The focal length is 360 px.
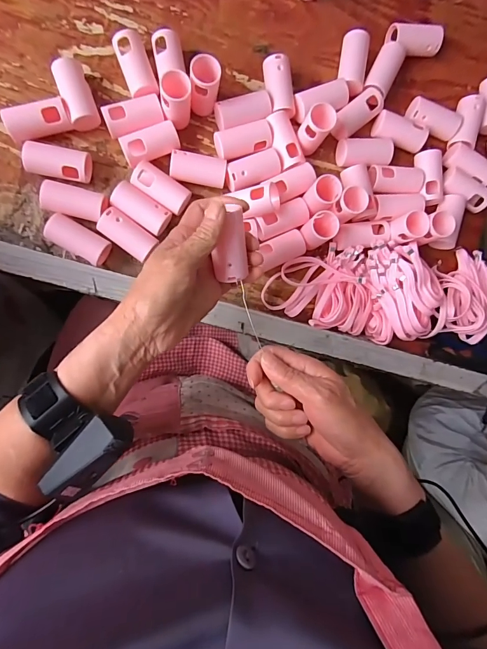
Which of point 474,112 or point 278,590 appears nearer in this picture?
point 278,590

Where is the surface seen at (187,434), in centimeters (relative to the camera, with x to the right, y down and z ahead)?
(-5.4, 10.5, 34.6)

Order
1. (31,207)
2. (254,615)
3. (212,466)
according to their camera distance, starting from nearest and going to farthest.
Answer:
(254,615) < (212,466) < (31,207)

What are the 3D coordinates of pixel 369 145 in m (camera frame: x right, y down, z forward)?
(0.150, -0.215, 0.434)

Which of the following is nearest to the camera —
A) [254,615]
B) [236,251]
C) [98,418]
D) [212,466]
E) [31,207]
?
[254,615]

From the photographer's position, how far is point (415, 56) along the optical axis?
457 mm

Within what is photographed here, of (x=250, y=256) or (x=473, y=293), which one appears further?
(x=473, y=293)

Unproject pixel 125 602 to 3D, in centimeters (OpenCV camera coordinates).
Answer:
(-5.1, 12.1, 15.8)

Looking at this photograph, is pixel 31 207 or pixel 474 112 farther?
pixel 474 112

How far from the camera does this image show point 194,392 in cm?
42.4

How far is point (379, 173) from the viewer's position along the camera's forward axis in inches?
16.96

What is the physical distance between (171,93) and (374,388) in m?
0.982

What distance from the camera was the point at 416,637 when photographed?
0.168 m

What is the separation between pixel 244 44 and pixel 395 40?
18.5 centimetres

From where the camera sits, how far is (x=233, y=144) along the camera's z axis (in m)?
0.407

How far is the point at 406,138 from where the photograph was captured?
0.446 m

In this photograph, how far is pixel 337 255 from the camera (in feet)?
1.435

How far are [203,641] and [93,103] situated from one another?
0.464 m

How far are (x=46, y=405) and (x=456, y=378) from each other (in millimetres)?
456

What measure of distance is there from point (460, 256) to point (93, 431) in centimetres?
46.3

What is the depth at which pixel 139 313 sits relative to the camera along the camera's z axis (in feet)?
0.870

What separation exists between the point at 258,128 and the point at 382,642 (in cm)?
44.3

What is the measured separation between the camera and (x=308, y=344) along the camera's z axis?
43.0cm
